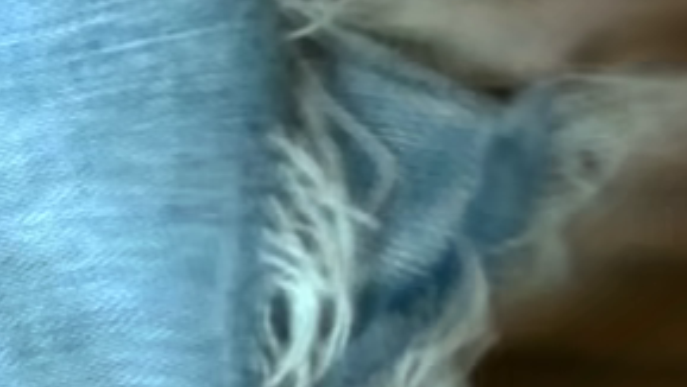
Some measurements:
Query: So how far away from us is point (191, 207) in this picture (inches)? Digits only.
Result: 3.4
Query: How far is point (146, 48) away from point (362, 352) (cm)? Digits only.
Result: 4.1
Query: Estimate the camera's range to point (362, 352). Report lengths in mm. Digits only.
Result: 82
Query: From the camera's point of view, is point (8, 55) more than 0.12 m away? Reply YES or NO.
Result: NO
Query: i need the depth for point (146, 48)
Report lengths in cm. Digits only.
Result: 8.5
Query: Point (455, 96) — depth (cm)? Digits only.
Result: 7.8
